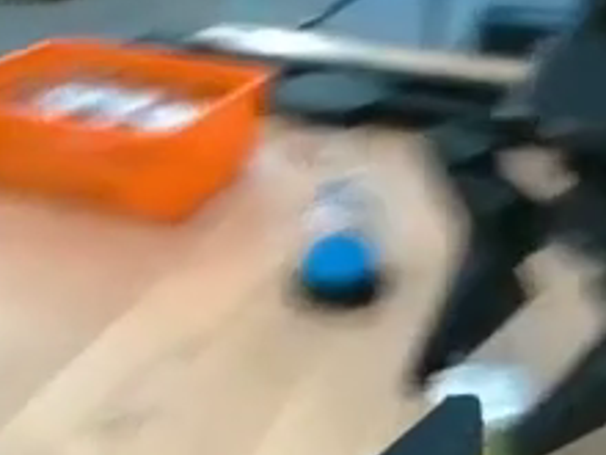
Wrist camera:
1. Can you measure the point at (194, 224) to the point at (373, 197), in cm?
About 10.1 centimetres apart.
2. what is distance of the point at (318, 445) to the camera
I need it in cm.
About 33.5 centimetres.
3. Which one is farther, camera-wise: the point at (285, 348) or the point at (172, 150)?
My answer is the point at (172, 150).
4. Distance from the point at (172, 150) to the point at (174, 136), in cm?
I get 0.8 centimetres.
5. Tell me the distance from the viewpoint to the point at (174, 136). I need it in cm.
About 46.8 centimetres.
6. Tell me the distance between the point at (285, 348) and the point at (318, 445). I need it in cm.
roughly 6.4 centimetres
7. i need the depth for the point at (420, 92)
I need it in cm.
About 62.4 centimetres.
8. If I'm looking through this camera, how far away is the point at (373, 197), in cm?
I'd estimate 52.1 centimetres.
